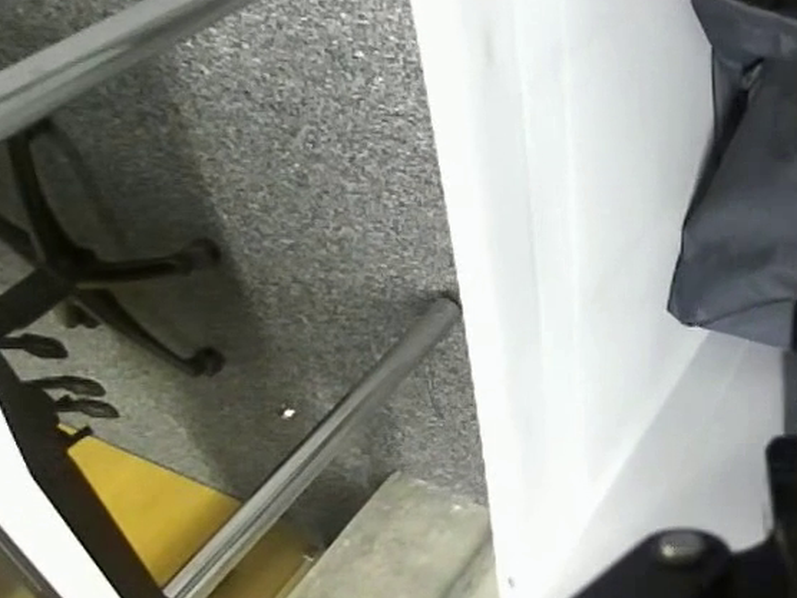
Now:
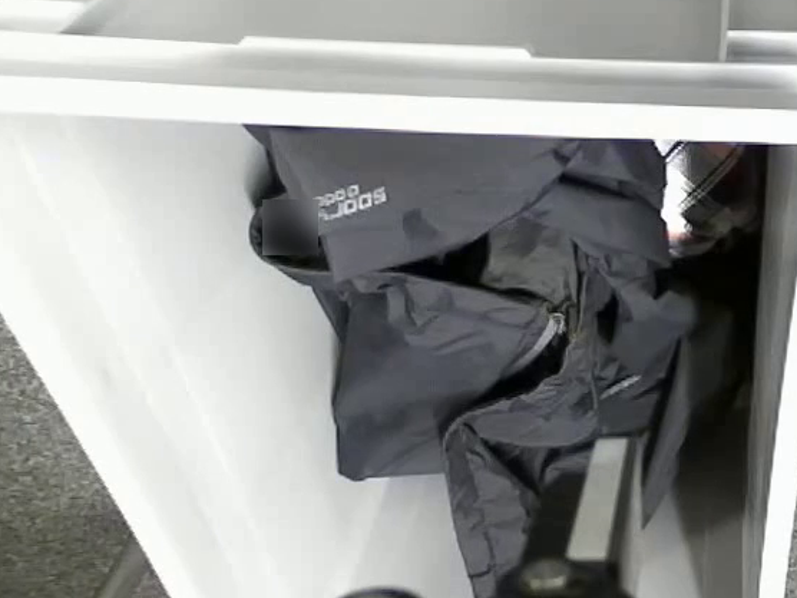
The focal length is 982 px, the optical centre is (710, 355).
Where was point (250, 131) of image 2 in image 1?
out of view
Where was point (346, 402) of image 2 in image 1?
[705, 220]
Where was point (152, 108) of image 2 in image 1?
out of view
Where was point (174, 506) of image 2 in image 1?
[510, 271]
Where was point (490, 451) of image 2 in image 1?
out of view
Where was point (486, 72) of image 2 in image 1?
out of view
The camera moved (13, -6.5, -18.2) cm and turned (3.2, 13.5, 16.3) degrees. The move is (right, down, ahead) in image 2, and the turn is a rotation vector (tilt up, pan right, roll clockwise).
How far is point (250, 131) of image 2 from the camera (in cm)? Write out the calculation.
Same point in image 1: out of view, so can't triangulate
Depth ≈ 67.5 cm
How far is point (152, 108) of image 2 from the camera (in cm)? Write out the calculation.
Same point in image 1: out of view, so can't triangulate
Depth ≈ 39.5 cm
